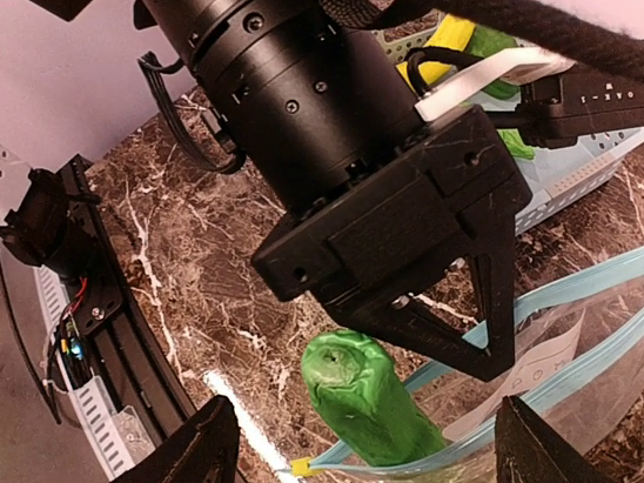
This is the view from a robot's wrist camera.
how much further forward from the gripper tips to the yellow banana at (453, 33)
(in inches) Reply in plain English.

Measured along the approach axis, the fingertips are short of the yellow banana at (453, 33) by 15.4 inches.

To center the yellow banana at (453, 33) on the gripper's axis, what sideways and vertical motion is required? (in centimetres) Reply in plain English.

The alignment correction needed for the yellow banana at (453, 33) in the gripper's frame is 9.5 centimetres right and 9.3 centimetres up.

